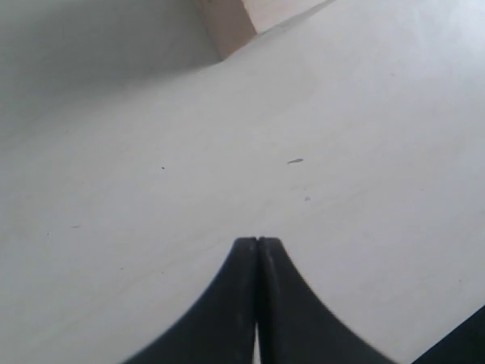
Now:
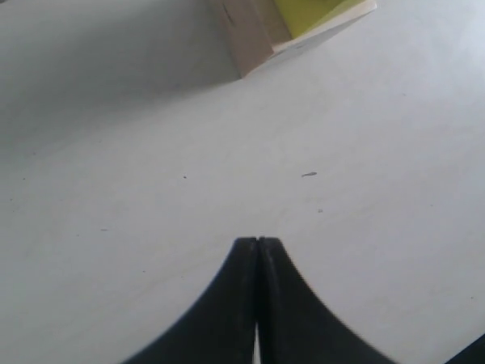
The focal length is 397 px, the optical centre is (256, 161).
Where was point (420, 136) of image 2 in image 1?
[409, 118]
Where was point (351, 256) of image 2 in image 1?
[339, 243]
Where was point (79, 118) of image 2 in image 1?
[43, 107]
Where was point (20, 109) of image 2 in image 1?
out of view
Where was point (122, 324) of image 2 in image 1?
[102, 326]
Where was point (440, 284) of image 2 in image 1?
[428, 268]
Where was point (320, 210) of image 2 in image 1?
[307, 198]
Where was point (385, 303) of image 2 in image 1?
[374, 290]
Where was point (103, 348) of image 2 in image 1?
[82, 351]
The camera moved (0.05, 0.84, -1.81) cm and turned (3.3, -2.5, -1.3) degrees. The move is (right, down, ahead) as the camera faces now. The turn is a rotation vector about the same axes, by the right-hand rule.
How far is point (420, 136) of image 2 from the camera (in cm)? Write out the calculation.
In image 1: (409, 118)
Lens distortion: small
With the camera's turn undone = (409, 118) rotated by (-3.3, 2.5, 1.3) degrees = (429, 144)
Parallax in x = 429 − 420 = 9 px, too small to triangulate
Depth ≈ 36.2 cm
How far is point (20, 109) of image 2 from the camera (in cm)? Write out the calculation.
In image 1: out of view, so can't triangulate
Depth ≈ 27.2 cm
